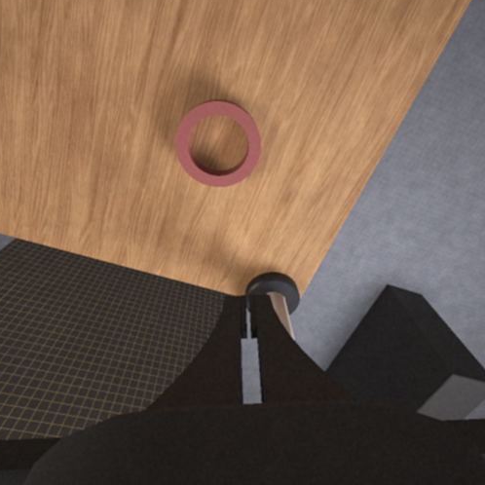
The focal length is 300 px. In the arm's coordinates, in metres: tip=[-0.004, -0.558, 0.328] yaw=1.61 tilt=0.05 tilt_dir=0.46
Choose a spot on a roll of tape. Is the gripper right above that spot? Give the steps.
Roll of tape: at (196, 165)
Spot straight below the gripper: (235, 135)
Offset right in the image: about -0.052 m
Offset up in the image: about -0.031 m
Image right, in the arm's axes = (cos(yaw), sin(yaw)) = (cos(1.61), sin(1.61)) = (-0.039, 0.999)
Image up, in the arm's axes = (-sin(yaw), cos(yaw)) = (-0.999, -0.039)
Move = offset right * image right + offset up * image up = -0.052 * (-0.039, 0.999) + (-0.031) * (-0.999, -0.039) = (0.033, -0.051) m
New position = tip + move = (-0.004, -0.558) + (0.033, -0.051) = (0.029, -0.609) m
Length of the move = sqrt(0.033^2 + (-0.051)^2) = 0.061 m
Lined up (within 0.02 m)? 0.061 >= 0.02, so no
